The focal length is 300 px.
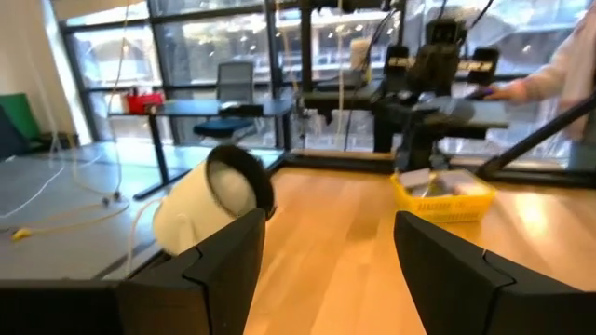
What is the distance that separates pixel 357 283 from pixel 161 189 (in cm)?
295.7

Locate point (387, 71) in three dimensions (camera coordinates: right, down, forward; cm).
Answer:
(17.3, -19.7, 59.6)

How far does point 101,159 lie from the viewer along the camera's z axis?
397.9 cm

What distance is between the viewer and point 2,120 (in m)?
3.881

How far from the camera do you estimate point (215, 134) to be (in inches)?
113.92

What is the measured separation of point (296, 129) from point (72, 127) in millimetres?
3665

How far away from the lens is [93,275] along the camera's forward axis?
1769mm

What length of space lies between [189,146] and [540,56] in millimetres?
4106

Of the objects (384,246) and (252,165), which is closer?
(252,165)

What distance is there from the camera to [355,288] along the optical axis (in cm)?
39.1

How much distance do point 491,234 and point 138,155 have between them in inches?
166.03

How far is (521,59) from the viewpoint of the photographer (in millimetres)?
2896

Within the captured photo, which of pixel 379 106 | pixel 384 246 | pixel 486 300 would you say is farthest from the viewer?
pixel 379 106

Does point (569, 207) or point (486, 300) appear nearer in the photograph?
point (486, 300)

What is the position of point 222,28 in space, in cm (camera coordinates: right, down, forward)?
(-95.5, -172.7, 364.1)

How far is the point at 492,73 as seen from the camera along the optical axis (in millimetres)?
514

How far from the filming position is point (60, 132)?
430.6 centimetres
